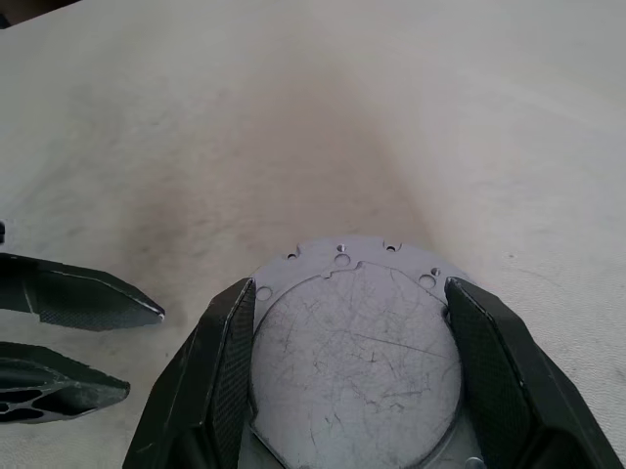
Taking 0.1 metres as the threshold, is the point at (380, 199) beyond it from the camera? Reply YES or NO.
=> YES.
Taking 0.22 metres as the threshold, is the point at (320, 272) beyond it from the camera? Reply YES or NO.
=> NO.
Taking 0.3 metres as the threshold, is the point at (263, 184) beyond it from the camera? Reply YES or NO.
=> NO.
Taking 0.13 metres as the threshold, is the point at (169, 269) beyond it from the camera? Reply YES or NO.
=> YES.
